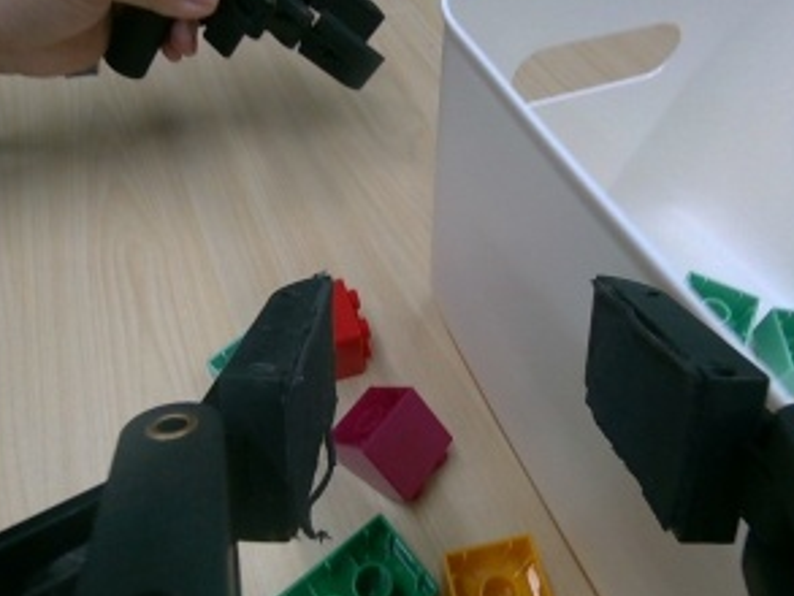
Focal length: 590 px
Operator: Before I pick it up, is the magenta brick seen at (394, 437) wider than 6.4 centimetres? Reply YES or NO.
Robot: NO.
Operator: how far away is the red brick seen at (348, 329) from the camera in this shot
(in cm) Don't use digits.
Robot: Twenty-four centimetres.
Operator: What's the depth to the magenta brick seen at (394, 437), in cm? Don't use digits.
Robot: Twenty-two centimetres.
